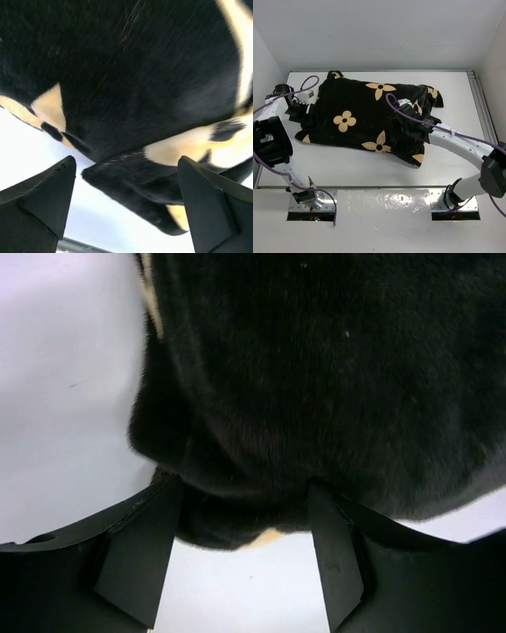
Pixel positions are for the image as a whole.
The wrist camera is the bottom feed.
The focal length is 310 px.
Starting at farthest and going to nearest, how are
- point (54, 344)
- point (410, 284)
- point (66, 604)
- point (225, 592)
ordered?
point (225, 592), point (54, 344), point (410, 284), point (66, 604)

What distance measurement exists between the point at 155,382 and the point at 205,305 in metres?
0.05

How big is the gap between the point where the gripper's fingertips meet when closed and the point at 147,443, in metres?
0.06

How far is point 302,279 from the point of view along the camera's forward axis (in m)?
0.12

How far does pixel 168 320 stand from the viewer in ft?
0.46

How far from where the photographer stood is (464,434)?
133 millimetres

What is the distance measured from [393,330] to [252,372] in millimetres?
60

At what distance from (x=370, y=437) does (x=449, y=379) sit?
41 mm

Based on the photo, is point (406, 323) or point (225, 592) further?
point (225, 592)

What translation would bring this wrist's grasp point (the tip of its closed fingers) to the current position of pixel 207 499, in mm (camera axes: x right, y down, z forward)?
(-19, 11, 15)

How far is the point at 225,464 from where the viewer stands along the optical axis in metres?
0.15

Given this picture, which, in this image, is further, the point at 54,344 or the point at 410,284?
the point at 54,344

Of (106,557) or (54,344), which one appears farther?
(54,344)

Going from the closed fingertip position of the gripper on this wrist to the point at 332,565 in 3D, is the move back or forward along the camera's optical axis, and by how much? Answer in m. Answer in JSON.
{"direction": "back", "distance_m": 0.048}

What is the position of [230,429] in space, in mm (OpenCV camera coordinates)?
(-11, -8, 144)

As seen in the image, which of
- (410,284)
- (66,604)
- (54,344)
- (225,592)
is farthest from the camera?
(225,592)

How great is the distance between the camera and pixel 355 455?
135 mm

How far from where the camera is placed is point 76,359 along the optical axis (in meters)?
0.18

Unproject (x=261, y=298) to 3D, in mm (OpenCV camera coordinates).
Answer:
(3, -60, 125)

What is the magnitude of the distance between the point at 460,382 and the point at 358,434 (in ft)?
0.16

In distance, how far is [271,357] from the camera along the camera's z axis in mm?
130

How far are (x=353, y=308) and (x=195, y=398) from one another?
0.08 metres

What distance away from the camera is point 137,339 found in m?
0.18

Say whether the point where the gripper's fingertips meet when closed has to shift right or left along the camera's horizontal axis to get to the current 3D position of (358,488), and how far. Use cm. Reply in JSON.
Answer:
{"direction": "right", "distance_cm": 5.2}

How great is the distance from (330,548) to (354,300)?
0.10 m

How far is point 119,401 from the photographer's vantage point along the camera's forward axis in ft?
0.63

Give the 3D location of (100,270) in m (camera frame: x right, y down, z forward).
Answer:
(-0.081, -0.093, 0.161)
